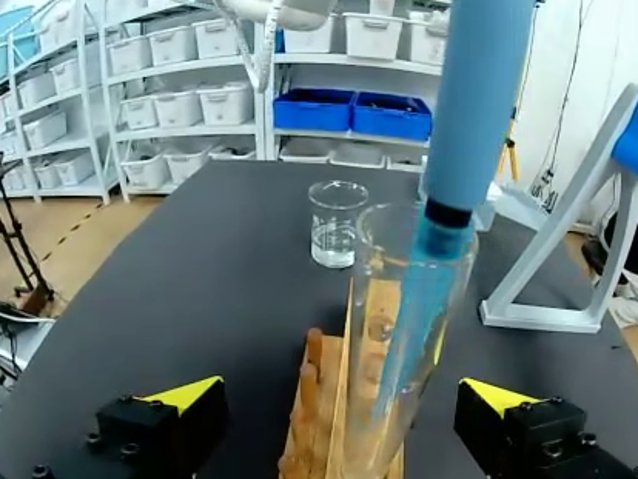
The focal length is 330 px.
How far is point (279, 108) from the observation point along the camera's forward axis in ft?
5.270

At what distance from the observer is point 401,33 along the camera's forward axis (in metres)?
1.430

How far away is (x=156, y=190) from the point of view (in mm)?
2111

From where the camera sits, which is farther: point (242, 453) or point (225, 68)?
point (225, 68)

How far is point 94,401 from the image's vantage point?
211 millimetres

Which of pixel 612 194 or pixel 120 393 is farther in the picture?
pixel 612 194

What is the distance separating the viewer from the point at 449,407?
0.221 meters

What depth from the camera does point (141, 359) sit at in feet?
0.838

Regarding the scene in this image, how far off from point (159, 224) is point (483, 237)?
0.482 m

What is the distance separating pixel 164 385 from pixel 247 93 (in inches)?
71.67

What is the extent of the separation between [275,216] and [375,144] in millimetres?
1770

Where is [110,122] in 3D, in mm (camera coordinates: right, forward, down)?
(-1489, 1857, -859)

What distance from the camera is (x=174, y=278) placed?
0.353 m

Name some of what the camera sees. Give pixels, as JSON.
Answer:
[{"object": "clear test tube", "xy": [387, 371]}]

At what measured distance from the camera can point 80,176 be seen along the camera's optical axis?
229.4cm

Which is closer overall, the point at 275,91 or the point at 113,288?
the point at 113,288

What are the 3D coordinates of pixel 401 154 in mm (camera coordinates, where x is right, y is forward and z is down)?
(553, 2122, -587)

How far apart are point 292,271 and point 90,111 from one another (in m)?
2.413
